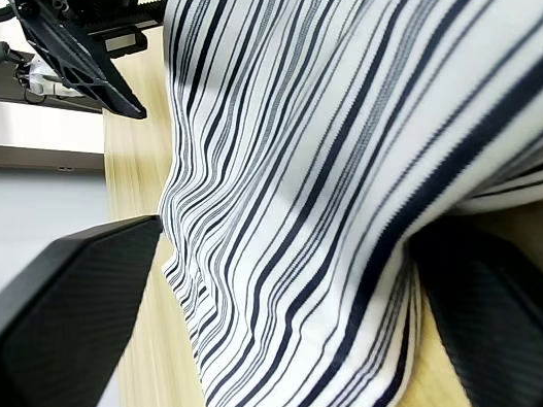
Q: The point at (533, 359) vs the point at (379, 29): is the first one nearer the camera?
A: yep
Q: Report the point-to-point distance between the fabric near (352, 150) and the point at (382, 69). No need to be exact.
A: It's about 23 millimeters.
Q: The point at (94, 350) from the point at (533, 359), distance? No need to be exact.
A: Somewhere around 84 millimeters.
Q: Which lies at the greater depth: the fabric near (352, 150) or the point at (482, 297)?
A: The fabric near (352, 150) sits farther back.
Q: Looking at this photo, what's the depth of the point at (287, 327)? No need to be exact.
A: Approximately 132 millimeters.
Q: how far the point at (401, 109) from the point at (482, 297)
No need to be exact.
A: Approximately 48 millimeters.
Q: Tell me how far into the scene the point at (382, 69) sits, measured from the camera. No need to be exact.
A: I'd estimate 84 millimeters.
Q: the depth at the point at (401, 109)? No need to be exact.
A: About 78 millimeters.
